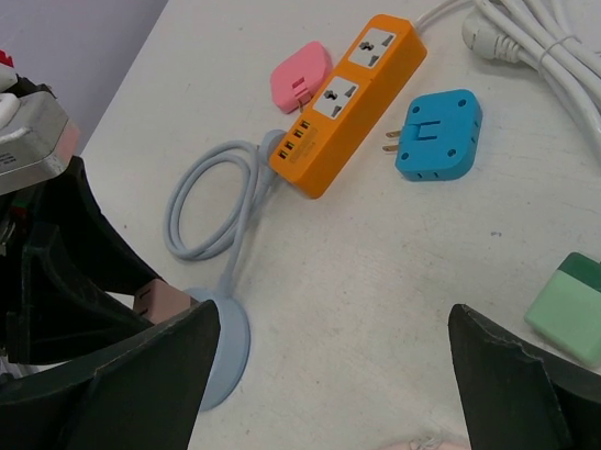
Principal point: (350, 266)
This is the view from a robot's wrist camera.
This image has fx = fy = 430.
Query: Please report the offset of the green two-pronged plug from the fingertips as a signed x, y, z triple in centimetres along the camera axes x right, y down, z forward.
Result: (12.1, 0.5, 5.9)
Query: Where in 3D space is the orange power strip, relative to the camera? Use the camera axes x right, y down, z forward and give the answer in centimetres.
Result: (2.8, -16.8, 33.8)
